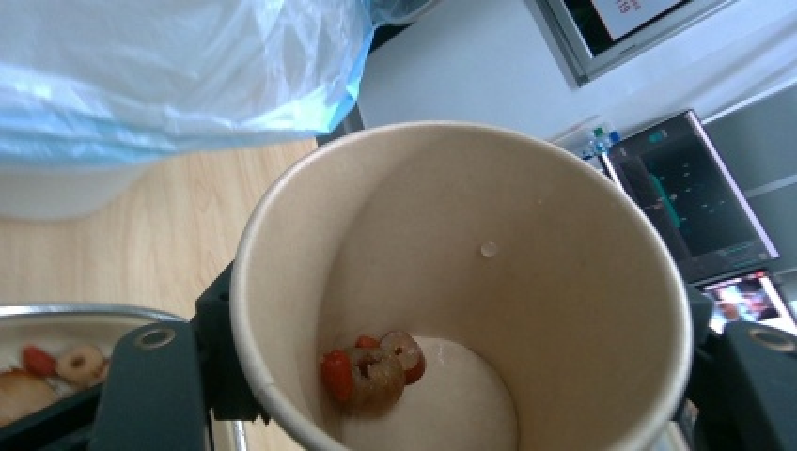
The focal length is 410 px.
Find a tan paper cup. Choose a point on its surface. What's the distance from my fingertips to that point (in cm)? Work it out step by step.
Where the fingertips would meet: pixel (429, 249), depth ≈ 11.2 cm
Tan paper cup: pixel (440, 230), depth ≈ 12.0 cm
Ahead = object depth − fingertip depth = 12.0 − 11.2 = 0.8 cm
Right of the fingertips ≈ 0.4 cm
Down from the fingertips ≈ -0.5 cm
Total distance = √(ahead² + right² + down²) = √(0.8² + 0.4² + (-0.5)²) = 1.0 cm
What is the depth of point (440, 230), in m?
0.120
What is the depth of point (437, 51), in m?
1.618
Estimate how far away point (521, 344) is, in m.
0.122
